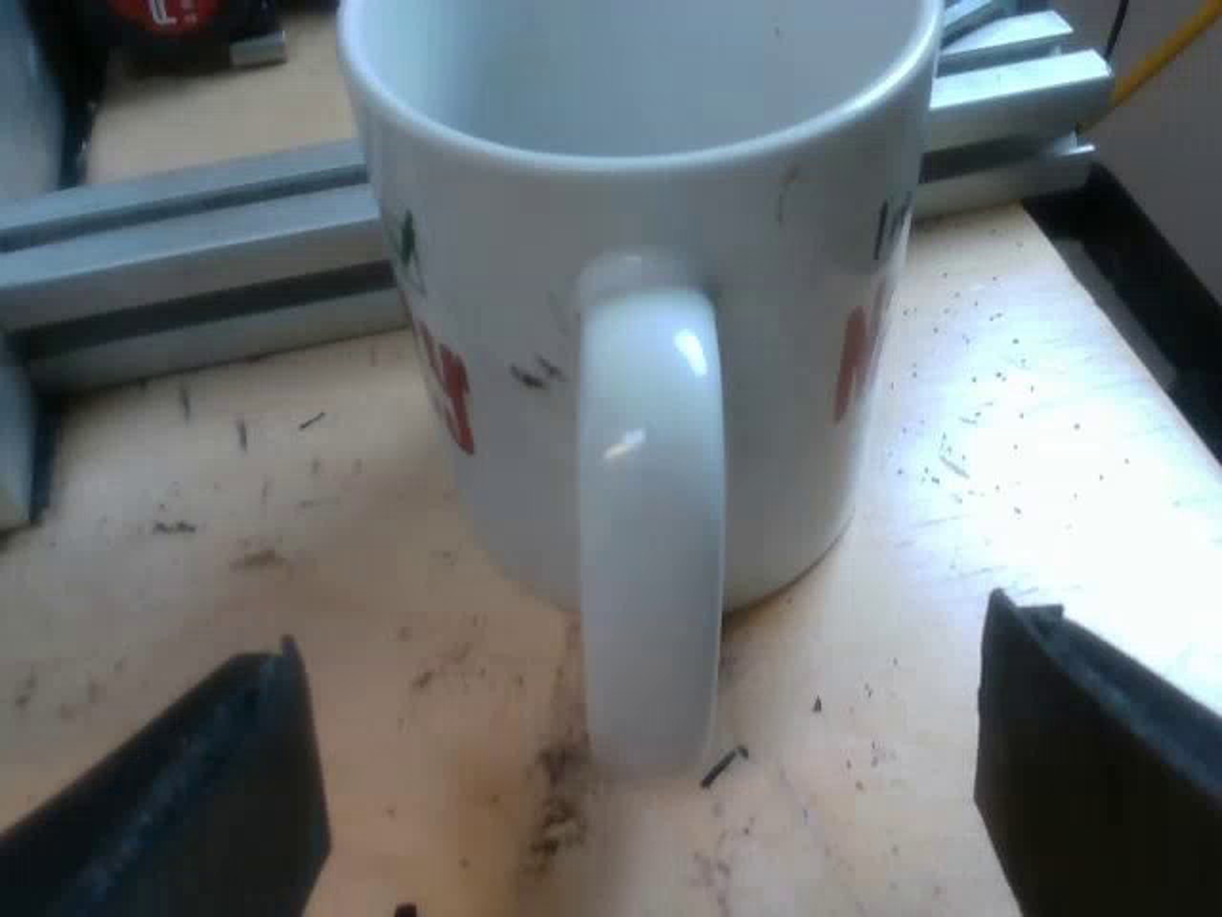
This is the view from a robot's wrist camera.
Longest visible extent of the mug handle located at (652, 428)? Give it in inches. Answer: Tip to tip, the mug handle located at (652, 428) measures about 2.6 inches.
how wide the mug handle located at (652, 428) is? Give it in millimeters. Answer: A grasp on the mug handle located at (652, 428) requires a jaw opening of about 16 millimeters.
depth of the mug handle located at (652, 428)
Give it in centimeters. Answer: Measured from the camera, the mug handle located at (652, 428) is 12.8 centimeters away.
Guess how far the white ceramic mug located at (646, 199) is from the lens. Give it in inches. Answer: The camera sees the white ceramic mug located at (646, 199) at a depth of 5.2 inches.
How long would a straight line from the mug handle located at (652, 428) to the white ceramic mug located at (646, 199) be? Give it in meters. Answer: The direct distance between the mug handle located at (652, 428) and the white ceramic mug located at (646, 199) works out to 0.027 meters.
